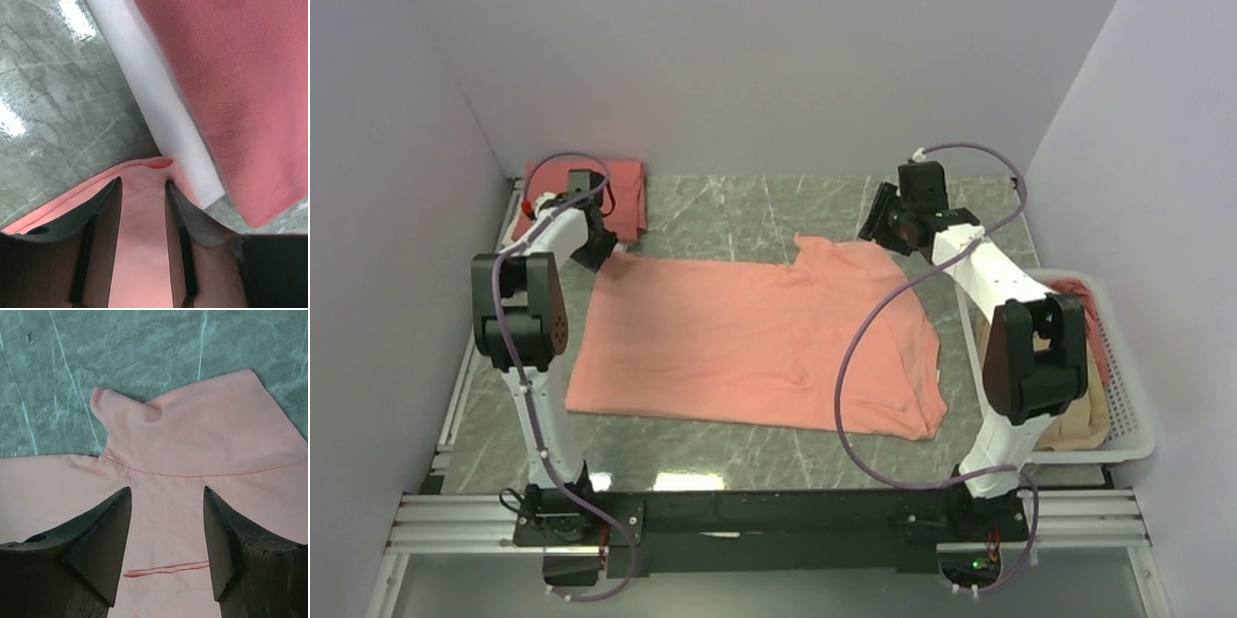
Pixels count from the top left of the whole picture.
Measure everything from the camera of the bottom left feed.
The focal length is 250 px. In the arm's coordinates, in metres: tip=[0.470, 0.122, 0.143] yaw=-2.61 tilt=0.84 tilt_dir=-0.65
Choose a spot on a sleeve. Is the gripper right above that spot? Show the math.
Sleeve: pixel (215, 425)
Spot straight below the gripper: (218, 467)
Gap right in the image ≈ -0.004 m
Gap up in the image ≈ 0.043 m
Image right, in the arm's axes = (cos(yaw), sin(yaw)) = (cos(-2.61), sin(-2.61)) = (-0.862, -0.507)
Image up, in the arm's axes = (-sin(yaw), cos(yaw)) = (0.507, -0.862)
Move = gap right × image right + gap up × image up = -0.004 × (-0.862, -0.507) + 0.043 × (0.507, -0.862) = (0.025, -0.035) m
New position = tip + move = (0.470, 0.122) + (0.025, -0.035) = (0.495, 0.087) m
Length of the move = √(0.025² + (-0.035)²) = 0.043 m
Lined up (within 0.02 m)? 0.043 ≥ 0.02, so no
